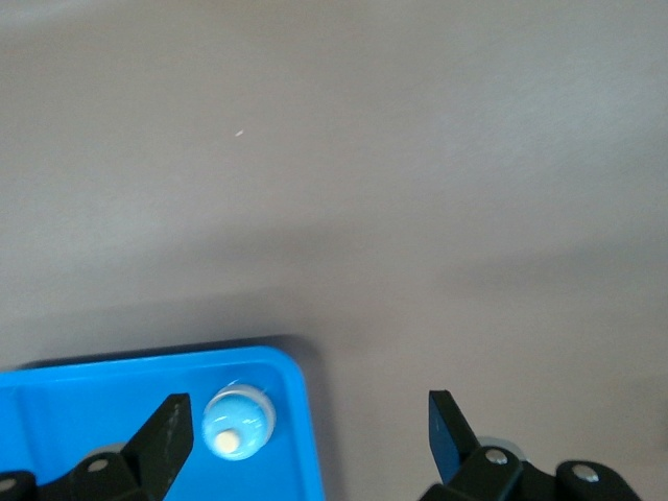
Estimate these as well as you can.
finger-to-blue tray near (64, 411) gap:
14.4 inches
